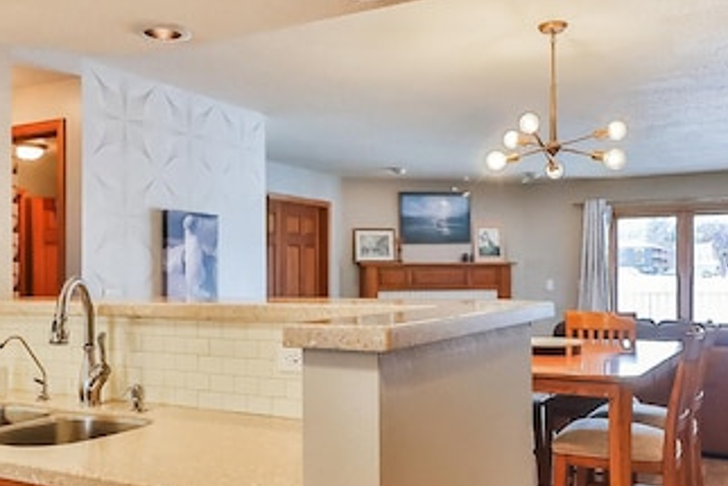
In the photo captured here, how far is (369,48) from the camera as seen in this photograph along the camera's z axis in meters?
3.80

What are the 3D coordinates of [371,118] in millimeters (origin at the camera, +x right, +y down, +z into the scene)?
(56, -894, 5402)

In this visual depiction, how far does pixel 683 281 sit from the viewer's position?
8.24 m

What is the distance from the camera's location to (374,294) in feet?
27.6

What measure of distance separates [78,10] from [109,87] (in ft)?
6.09

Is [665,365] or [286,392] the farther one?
[665,365]

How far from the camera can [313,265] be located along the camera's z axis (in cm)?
778

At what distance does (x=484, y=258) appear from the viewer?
29.1 ft

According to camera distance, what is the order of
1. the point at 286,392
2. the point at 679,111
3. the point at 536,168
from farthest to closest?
the point at 536,168, the point at 679,111, the point at 286,392

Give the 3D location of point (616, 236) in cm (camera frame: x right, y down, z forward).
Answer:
(296, -6, 863)

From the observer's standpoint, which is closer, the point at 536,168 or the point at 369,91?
the point at 369,91

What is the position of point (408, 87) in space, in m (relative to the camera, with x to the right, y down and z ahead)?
(0.27, -0.94, 4.55)

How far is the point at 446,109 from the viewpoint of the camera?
5.18m

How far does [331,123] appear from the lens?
552cm

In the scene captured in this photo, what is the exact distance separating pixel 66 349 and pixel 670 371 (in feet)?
10.4

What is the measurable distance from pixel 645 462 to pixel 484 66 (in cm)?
236

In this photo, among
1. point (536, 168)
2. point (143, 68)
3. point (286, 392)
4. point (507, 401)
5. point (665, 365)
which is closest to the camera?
point (507, 401)

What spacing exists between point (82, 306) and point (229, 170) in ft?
9.05

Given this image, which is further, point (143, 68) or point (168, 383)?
point (143, 68)

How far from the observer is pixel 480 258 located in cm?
886

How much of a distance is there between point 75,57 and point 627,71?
2.94 m

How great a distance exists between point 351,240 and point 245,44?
513cm

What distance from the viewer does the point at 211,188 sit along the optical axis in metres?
4.59
